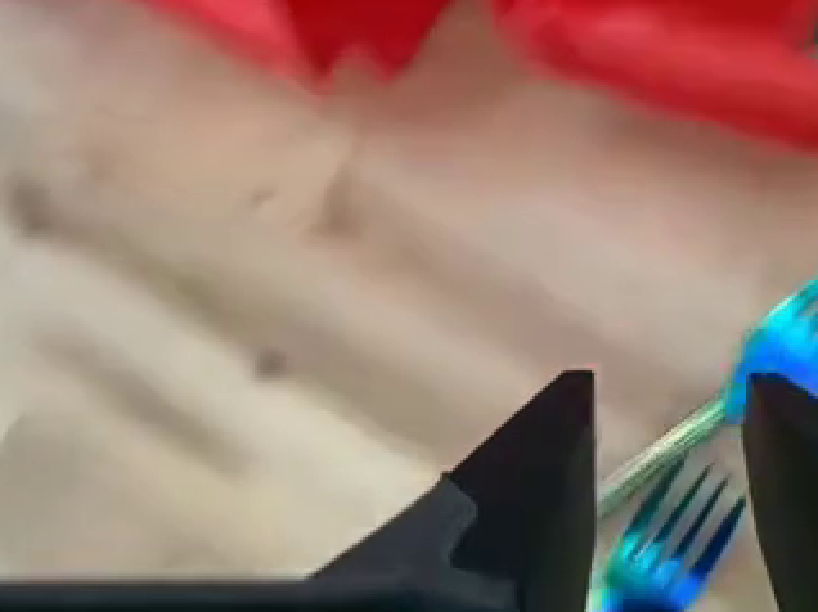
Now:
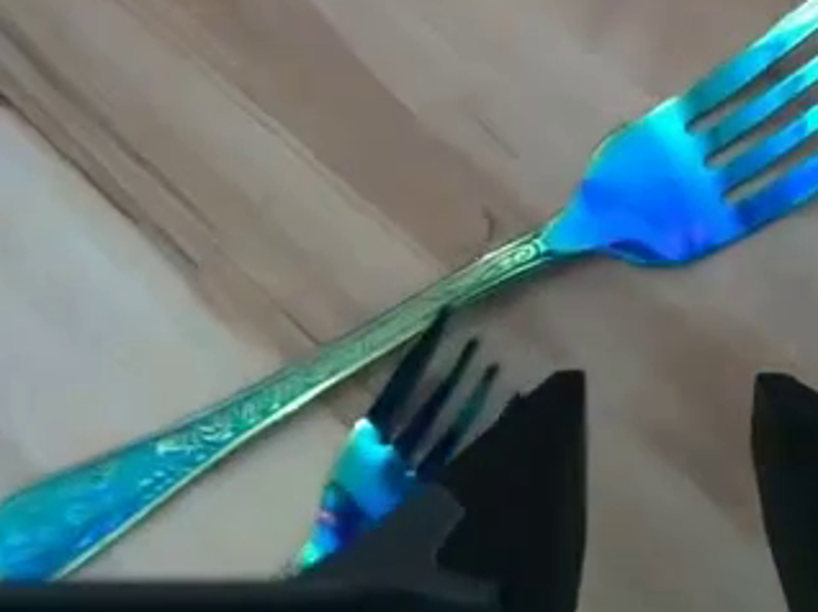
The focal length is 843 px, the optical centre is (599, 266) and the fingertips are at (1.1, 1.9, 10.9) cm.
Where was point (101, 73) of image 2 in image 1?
[372, 344]
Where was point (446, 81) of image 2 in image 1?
[629, 317]
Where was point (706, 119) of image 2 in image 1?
[809, 309]
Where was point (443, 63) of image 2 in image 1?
[626, 306]
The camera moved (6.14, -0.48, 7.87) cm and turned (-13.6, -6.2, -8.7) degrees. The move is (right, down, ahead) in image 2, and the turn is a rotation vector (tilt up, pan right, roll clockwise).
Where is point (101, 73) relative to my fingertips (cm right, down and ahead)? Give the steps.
Match in image 1: (372, 344)
Lens distortion: small
Without the rotation = (372, 344) rotated by (13.6, 6.2, 8.7) degrees = (472, 116)
Parallax in x = 472 - 101 = 371 px
Pixels from centre = 472 - 599 = -127 px
Depth = (focal length · move right - pixels from centre · move ahead) / parallax = (843 · 6.14 - (-127) · 7.87) / 371 = (5176.02 - (-999.49)) / 371 = 6175.51 / 371 = 16.6 cm
Right of the camera ≈ -9.9 cm
Down from the camera ≈ -3.9 cm
From the fingertips = (right, down, depth) - fingertips = (-9.9, -3.9, 16.6) - (1.1, 1.9, 10.9) = (-11.0, -5.8, 5.7) cm
Between the fingers? no
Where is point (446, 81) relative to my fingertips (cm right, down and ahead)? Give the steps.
Match in image 1: (629, 317)
Lens distortion: small
Without the rotation = (629, 317) rotated by (13.6, 6.2, 8.7) degrees = (729, 127)
Parallax in x = 729 - 446 = 283 px
Pixels from centre = 729 - 599 = 130 px
Depth = (focal length · move right - pixels from centre · move ahead) / parallax = (843 · 6.14 - 130 · 7.87) / 283 = (5176.02 - 1023.1) / 283 = 4152.92 / 283 = 14.7 cm
Right of the camera = (x - centre x) · depth / focal length = (446 - 599) · 14.7 / 843 = -2.7 cm
Down from the camera = (y - centre y) · depth / focal length = (81 - 266) · 14.7 / 843 = -3.2 cm
From the fingertips = (right, down, depth) - fingertips = (-2.7, -3.2, 14.7) - (1.1, 1.9, 10.9) = (-3.8, -5.1, 3.8) cm
Between the fingers? no
